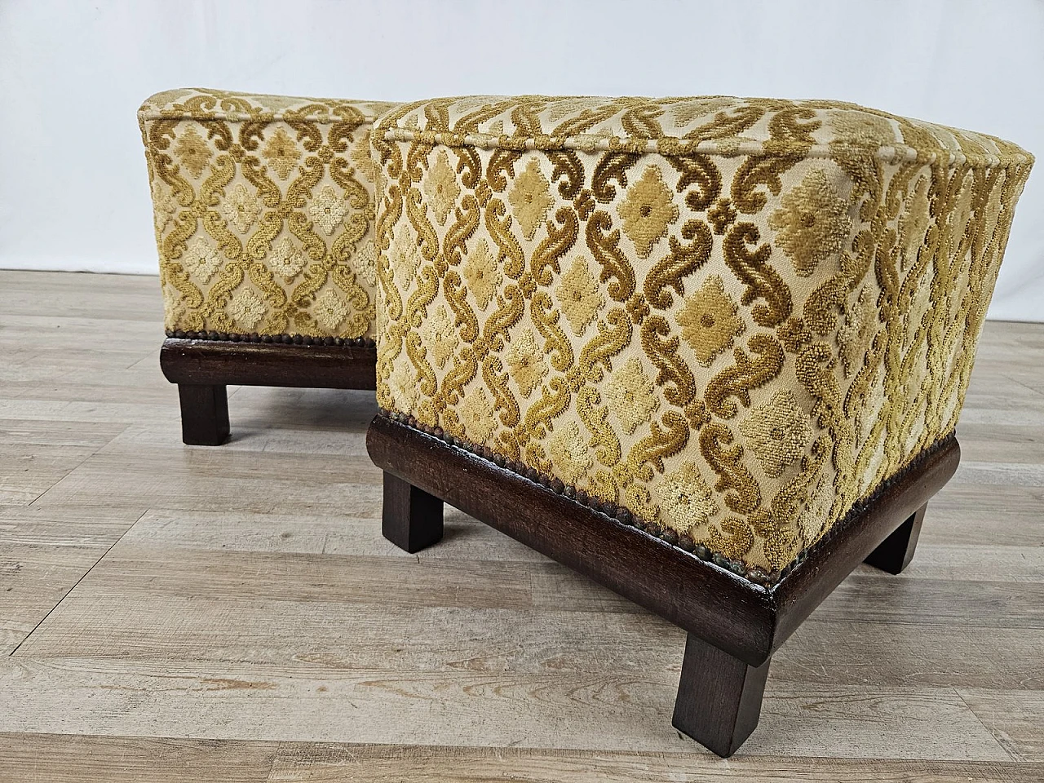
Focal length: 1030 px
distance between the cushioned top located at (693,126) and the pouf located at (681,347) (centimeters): 16.8
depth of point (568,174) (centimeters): 85.6
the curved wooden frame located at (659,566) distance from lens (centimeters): 87.4
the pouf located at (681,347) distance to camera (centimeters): 81.3
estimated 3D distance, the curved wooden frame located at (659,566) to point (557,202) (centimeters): 31.9
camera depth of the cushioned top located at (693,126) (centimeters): 77.5
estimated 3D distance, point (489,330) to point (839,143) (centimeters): 37.3
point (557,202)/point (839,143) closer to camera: point (839,143)
